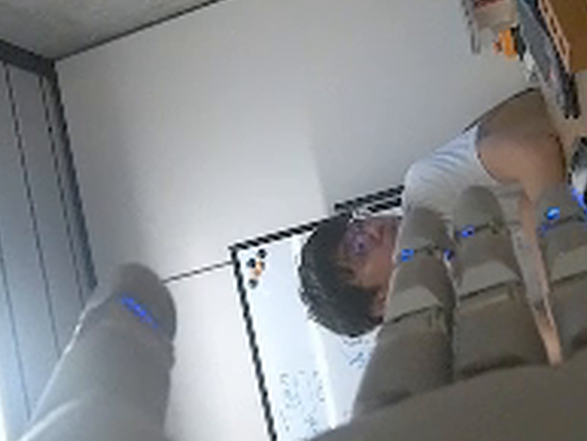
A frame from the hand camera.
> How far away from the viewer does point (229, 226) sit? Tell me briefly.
About 239 cm from the camera.
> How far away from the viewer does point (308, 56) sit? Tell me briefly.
About 233 cm from the camera.
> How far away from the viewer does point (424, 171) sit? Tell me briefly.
About 134 cm from the camera.
